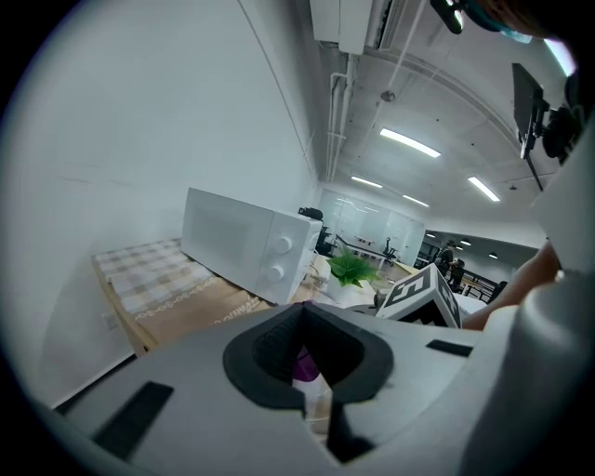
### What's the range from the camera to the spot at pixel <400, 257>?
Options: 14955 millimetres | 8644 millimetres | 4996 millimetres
4996 millimetres

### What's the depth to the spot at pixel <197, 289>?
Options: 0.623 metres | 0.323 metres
0.323 metres

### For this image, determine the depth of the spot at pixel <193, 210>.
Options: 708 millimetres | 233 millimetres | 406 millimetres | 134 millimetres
406 millimetres

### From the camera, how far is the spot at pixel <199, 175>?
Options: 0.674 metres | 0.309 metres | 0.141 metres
0.674 metres

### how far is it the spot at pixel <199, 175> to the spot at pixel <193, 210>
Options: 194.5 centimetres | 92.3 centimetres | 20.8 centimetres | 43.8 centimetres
43.8 centimetres

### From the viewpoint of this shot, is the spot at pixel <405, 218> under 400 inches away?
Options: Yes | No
Yes

